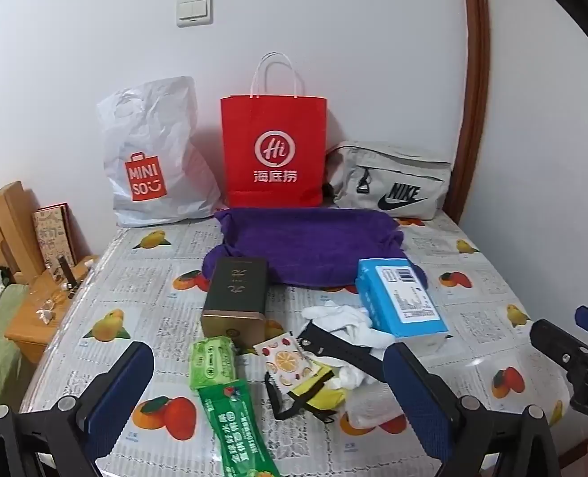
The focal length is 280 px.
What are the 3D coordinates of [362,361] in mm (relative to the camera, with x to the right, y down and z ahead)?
(78, 132, 272)

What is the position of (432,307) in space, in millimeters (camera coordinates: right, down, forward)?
(197, 91, 343)

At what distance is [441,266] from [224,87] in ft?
2.14

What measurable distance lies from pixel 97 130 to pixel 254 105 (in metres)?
0.46

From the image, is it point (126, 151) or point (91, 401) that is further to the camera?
point (126, 151)

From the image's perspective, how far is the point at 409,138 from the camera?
2.416 ft

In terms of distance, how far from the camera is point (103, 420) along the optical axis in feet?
0.18

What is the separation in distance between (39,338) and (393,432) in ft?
2.63

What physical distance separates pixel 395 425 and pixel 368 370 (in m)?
0.09

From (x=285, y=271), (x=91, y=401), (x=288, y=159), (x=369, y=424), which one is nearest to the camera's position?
(x=91, y=401)

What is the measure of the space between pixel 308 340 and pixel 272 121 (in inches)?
17.51

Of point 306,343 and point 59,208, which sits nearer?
point 306,343

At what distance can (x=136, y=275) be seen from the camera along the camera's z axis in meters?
0.44

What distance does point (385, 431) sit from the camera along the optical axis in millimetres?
245

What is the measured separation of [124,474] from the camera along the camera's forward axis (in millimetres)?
164

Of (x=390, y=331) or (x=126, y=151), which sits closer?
(x=390, y=331)

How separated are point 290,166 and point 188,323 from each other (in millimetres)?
404

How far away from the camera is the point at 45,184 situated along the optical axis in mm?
605

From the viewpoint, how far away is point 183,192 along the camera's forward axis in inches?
21.20

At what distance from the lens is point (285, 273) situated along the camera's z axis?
0.43 metres

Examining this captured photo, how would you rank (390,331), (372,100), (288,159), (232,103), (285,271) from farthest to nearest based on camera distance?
(372,100)
(288,159)
(232,103)
(285,271)
(390,331)

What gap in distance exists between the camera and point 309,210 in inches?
23.90

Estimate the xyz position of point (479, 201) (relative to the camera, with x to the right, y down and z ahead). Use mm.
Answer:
(600, -132, 734)
